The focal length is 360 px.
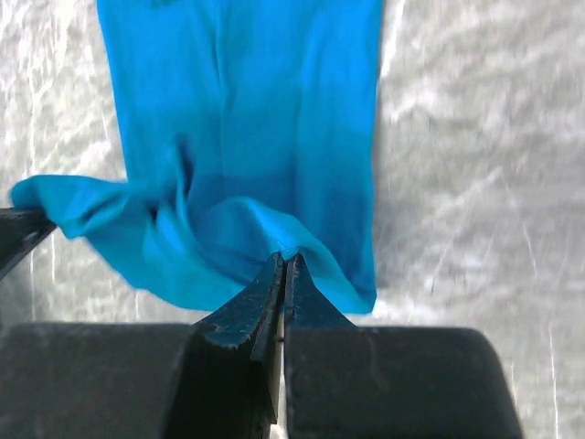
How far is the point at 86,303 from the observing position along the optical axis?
1.141ft

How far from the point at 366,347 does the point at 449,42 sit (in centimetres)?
22.0

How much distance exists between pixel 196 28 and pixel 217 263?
0.164 m

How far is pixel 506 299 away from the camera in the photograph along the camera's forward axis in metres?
0.223

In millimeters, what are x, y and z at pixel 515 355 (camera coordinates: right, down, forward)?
(138, 89, 229)

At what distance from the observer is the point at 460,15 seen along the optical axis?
20.0cm

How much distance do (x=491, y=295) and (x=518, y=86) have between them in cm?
12.6

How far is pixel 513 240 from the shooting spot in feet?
0.706

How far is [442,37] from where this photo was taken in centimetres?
20.5

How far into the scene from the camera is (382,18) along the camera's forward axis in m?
0.213

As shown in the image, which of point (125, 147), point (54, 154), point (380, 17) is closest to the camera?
point (380, 17)

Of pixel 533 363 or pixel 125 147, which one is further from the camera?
pixel 125 147

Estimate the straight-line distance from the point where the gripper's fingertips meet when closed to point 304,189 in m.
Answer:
0.102

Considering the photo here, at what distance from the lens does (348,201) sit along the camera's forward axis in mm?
237

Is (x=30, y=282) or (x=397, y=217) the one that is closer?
(x=397, y=217)

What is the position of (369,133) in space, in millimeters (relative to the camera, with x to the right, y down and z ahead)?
(44, -53, 226)

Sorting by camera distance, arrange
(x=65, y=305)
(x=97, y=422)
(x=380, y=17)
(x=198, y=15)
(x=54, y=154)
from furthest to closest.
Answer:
(x=65, y=305), (x=54, y=154), (x=198, y=15), (x=380, y=17), (x=97, y=422)

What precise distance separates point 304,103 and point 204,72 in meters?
0.079

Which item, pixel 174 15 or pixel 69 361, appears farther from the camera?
pixel 174 15

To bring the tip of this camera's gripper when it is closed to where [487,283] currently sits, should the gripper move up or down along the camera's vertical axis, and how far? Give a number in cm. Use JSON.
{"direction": "down", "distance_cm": 2.3}

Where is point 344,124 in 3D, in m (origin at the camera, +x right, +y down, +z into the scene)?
(0.028, -0.059, 0.230)

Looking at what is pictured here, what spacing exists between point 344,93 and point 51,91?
0.844 feet

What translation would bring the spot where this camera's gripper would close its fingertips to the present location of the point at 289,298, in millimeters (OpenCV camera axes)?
(2, 3, -54)

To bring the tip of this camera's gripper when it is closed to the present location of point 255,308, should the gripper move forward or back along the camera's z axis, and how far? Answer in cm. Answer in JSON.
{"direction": "back", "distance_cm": 6.1}

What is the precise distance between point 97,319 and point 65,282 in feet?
0.163

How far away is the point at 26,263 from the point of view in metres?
0.365

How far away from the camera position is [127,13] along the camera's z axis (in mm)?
264
